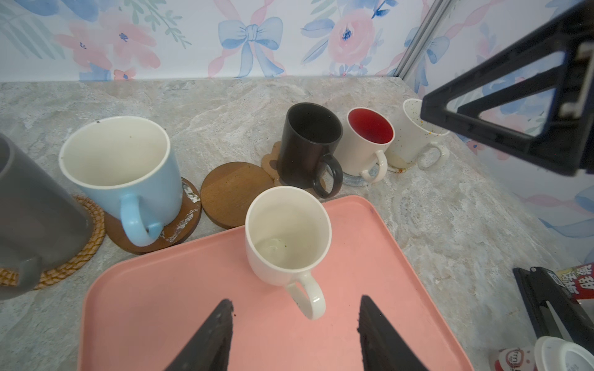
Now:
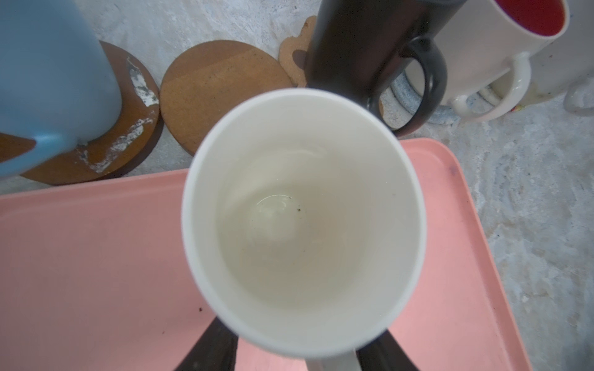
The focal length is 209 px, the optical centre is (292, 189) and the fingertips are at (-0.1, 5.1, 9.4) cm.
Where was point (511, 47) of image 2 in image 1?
[373, 149]
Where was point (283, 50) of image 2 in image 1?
[264, 161]
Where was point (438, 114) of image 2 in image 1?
[357, 181]
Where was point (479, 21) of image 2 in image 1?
[355, 140]
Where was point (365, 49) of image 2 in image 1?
[304, 160]
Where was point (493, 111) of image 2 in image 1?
[377, 177]
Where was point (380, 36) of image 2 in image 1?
[309, 156]
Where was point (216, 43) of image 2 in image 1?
[227, 164]
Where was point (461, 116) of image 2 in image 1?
[367, 181]
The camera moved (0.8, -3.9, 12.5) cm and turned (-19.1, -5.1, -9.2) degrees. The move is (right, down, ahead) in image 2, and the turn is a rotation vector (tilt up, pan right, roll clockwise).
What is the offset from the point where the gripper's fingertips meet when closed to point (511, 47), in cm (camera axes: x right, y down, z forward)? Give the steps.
In image 1: (373, 149)
Lens distortion: small
With the camera's turn undone = (373, 149) rotated by (19.1, 5.1, 9.2) degrees = (420, 84)
Disparity in x = 420 - 511 = -91 px
Pixels from centre = 420 - 292 = 128 px
Depth = (focal length * move right - pixels from centre * move ahead) / disparity = (209 * 0.8 - 128 * 12.5) / (-91) = (167.2 - 1600) / (-91) = -1432.8 / (-91) = 15.7 cm
Right of the camera ≈ 16.5 cm
Down from the camera ≈ -10.1 cm
From the fingertips = (right, down, depth) - fingertips = (16.5, -10.1, 15.7) - (-0.1, 5.1, 9.4) = (16.6, -15.2, 6.3) cm
Between the fingers? no
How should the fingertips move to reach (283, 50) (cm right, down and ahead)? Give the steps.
In image 1: (264, 161)
Lens distortion: small, but non-square pixels can throw off triangulation
Estimated depth ≈ 20.1 cm
Right of the camera ≈ -0.8 cm
Down from the camera ≈ -12.6 cm
From the fingertips = (right, down, depth) - fingertips = (-0.8, -12.6, 20.1) - (-0.1, 5.1, 9.4) = (-0.7, -17.7, 10.7) cm
Between the fingers? no
